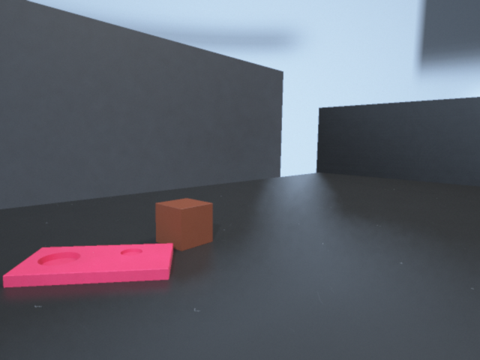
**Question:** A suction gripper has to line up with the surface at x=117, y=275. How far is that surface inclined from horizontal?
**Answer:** 90°

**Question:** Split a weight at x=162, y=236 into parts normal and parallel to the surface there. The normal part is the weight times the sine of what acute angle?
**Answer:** 0°

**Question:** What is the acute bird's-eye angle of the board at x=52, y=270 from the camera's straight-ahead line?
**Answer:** 81°

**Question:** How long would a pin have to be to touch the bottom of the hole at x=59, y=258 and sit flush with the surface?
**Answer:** 5 mm

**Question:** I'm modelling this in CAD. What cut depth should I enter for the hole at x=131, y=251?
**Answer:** 3 mm

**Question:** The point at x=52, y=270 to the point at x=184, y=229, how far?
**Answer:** 114 mm

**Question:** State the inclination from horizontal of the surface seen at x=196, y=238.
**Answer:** 90°

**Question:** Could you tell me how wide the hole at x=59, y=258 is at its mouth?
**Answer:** 31 mm

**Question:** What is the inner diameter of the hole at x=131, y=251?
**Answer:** 18 mm

